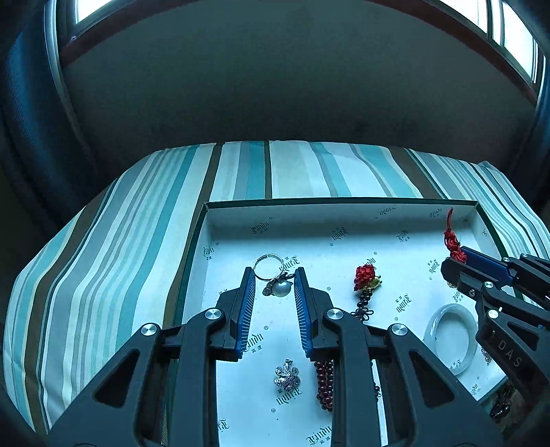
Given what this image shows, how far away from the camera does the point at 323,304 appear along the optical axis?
8.6 cm

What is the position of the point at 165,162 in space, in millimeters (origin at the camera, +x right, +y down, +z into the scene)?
(-196, -110, 332)

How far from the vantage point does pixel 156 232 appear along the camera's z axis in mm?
229

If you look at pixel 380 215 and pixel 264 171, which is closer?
pixel 380 215

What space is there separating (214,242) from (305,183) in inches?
5.10

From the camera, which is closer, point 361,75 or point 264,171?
point 264,171

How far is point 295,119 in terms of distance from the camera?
0.526 metres

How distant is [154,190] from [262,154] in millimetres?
178

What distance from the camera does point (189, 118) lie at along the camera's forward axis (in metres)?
0.503

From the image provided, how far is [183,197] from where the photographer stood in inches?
10.61

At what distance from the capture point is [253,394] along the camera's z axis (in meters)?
0.113

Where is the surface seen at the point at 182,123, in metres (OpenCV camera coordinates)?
(-0.265, -0.284, 0.513)

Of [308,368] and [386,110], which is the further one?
[386,110]

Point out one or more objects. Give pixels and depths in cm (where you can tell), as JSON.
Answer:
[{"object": "pearl ring", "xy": [281, 288]}, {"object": "sparkly brooch", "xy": [287, 375], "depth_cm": 11.5}, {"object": "box", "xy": [344, 201], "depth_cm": 18.6}, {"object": "gold charm", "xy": [373, 283], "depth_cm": 15.9}, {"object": "striped cloth", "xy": [103, 258], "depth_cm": 20.3}]

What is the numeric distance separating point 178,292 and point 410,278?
196 millimetres

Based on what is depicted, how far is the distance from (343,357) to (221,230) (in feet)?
0.546

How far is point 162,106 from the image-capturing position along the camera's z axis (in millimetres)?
461

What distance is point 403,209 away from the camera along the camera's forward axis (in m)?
0.189
